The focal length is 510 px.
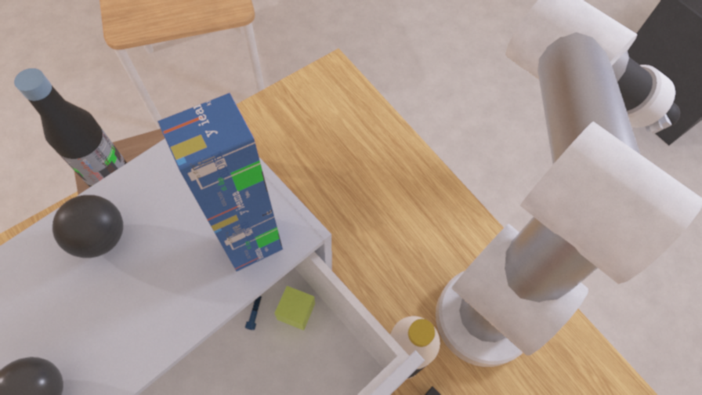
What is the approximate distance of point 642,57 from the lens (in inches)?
71.34

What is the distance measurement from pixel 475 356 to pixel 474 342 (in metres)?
0.02

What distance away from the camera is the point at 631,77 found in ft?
2.32

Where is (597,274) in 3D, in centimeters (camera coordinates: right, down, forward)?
(81.2, 25.4, 169.5)

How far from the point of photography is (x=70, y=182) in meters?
1.78

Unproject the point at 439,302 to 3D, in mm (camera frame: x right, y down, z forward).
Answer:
(134, 158, 773)

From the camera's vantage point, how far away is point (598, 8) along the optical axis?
2218 millimetres

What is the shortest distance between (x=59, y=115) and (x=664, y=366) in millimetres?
1735

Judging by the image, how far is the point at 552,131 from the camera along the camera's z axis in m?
0.57

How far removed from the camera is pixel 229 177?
0.33 m

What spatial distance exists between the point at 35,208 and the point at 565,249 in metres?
1.77

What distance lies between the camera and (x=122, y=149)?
30.46 inches

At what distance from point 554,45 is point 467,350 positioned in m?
0.43

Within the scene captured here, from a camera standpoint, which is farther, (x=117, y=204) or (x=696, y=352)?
(x=696, y=352)

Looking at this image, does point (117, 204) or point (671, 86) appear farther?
point (671, 86)

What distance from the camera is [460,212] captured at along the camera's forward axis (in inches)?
34.38

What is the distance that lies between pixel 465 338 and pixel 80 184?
1.978ft

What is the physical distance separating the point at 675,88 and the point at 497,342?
1.49 m

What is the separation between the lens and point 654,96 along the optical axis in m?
0.73

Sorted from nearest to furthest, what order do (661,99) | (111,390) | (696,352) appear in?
(111,390)
(661,99)
(696,352)

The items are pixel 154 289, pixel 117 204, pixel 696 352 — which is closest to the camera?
pixel 154 289

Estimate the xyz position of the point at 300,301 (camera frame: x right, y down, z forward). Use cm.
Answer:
(-5.8, 11.9, 58.9)
